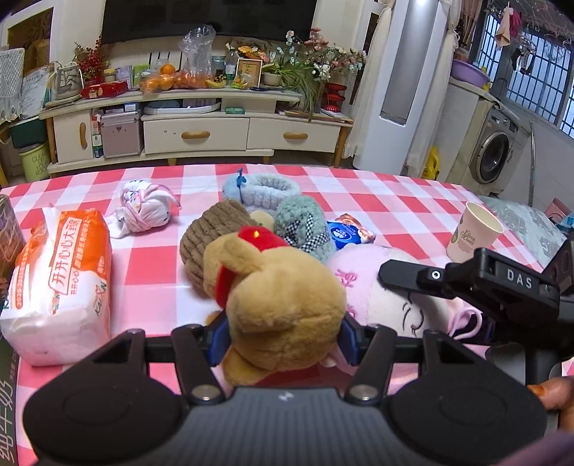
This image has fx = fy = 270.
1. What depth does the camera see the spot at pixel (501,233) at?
Its depth is about 27.5 centimetres.
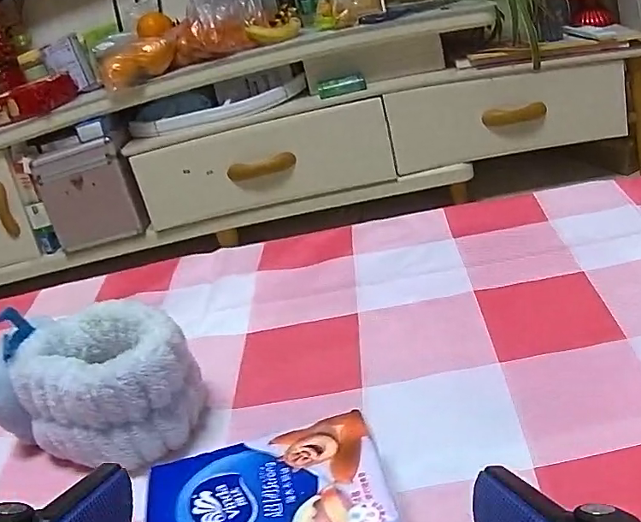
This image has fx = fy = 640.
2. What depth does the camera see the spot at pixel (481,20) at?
Its depth is about 116.8 centimetres.
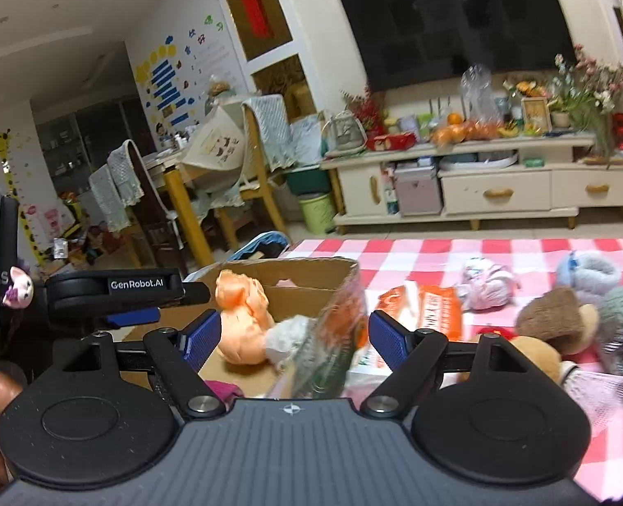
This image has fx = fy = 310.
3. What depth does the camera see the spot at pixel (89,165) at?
Its depth is about 321.6 centimetres.
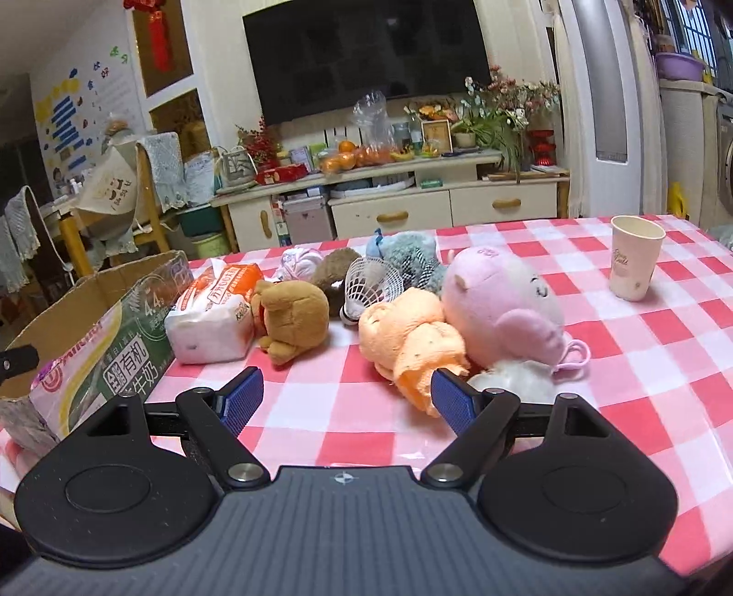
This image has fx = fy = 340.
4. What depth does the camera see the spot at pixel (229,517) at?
Its depth is about 4.5 centimetres.
